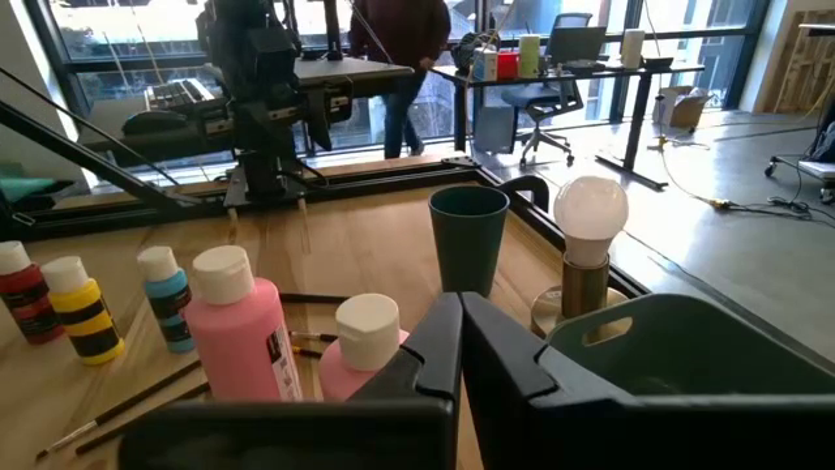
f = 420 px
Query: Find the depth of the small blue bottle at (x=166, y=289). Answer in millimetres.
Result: 364 mm
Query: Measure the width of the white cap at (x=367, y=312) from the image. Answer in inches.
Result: 1.0 in
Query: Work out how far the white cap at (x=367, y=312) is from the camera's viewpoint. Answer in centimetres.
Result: 17.7 cm
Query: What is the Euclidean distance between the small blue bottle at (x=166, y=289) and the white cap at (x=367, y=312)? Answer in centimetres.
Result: 27.5 cm
